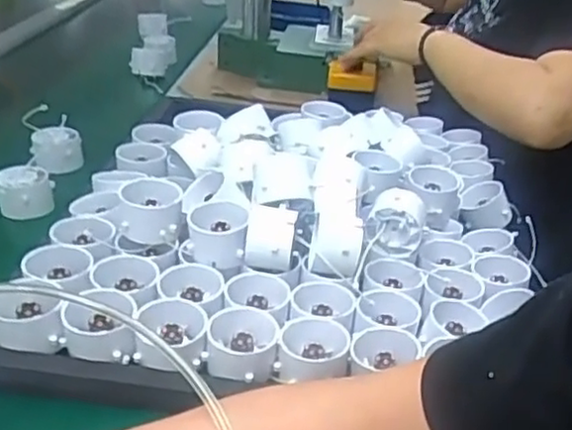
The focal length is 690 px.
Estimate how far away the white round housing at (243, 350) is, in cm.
49.1
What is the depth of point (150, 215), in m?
0.551
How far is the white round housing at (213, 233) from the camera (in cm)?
55.9
